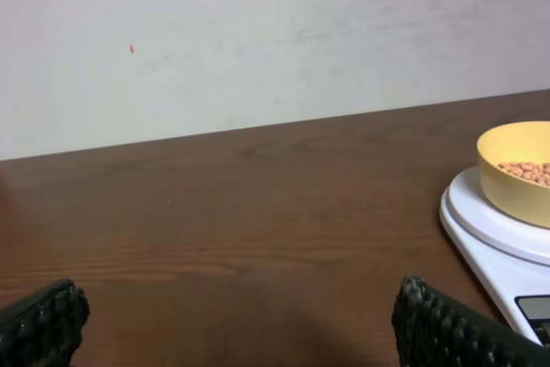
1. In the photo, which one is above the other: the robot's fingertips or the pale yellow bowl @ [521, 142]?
the pale yellow bowl @ [521, 142]
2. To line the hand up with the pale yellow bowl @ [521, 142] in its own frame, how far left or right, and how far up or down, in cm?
27 cm to the right / 3 cm down
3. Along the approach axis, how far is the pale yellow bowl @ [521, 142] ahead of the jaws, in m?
roughly 0.23 m
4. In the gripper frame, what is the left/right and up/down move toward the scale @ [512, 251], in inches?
8 in to the right / 3 in down
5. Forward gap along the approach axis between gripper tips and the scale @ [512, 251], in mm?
roughly 137 mm
